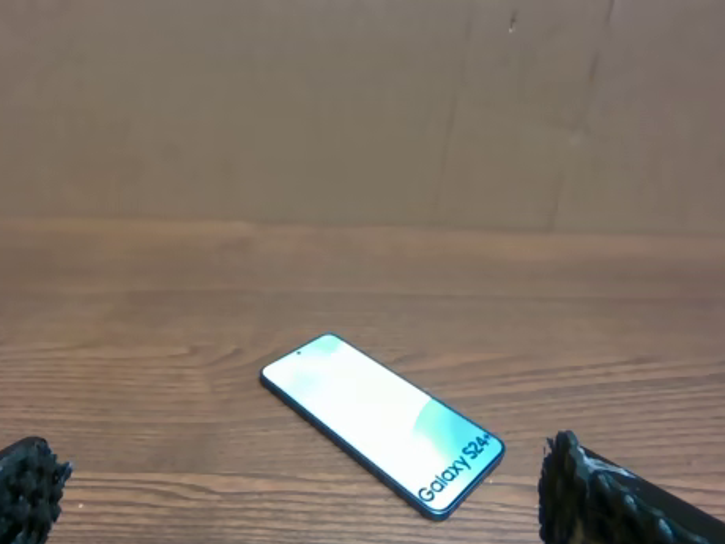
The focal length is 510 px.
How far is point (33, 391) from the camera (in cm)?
35.3
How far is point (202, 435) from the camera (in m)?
0.32
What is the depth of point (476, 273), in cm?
52.9
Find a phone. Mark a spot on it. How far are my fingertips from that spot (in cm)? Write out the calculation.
Where the fingertips would meet: pixel (302, 466), depth ≈ 9.5 cm
Phone: pixel (412, 440), depth ≈ 31.5 cm
Ahead = object depth - fingertip depth = 31.5 - 9.5 = 22.0 cm
Right of the fingertips ≈ 6.5 cm
Down from the fingertips ≈ 6.2 cm
Straight-line distance = √(ahead² + right² + down²) = √(22.0² + 6.5² + 6.2²) = 23.8 cm
